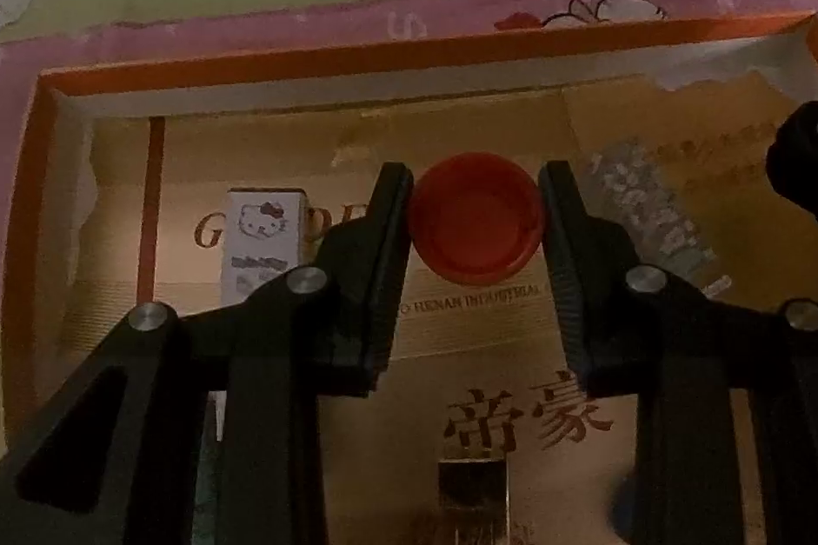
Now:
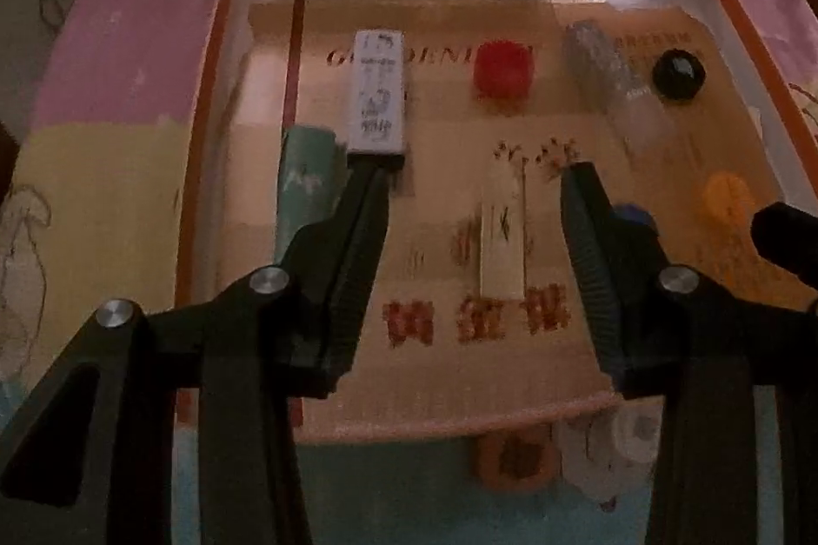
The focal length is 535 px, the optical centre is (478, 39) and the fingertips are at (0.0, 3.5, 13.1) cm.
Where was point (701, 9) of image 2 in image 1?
[785, 70]
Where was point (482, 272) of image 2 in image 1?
out of view
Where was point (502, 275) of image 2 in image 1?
out of view
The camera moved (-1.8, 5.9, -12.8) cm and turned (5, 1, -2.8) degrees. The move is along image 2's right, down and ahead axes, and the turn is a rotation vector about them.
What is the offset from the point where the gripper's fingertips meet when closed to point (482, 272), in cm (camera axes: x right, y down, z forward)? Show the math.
Same point in image 1: out of view, so can't triangulate
Depth by eye ≈ 18.9 cm
Right of the camera ≈ 0.1 cm
Down from the camera ≈ 8.8 cm
Offset = (right, down, depth) - fingertips = (0.1, 8.8, 18.9) - (0.0, 3.5, 13.1) = (0.1, 5.3, 5.8) cm
Is that point where the fingertips would close? no
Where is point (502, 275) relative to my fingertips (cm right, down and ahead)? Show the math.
Same point in image 1: out of view, so can't triangulate
Depth by eye ≈ 18.9 cm
Right of the camera ≈ 0.9 cm
Down from the camera ≈ 9.0 cm
Offset = (right, down, depth) - fingertips = (0.9, 9.0, 18.9) - (0.0, 3.5, 13.1) = (0.9, 5.5, 5.8) cm
Is that point where the fingertips would close? no
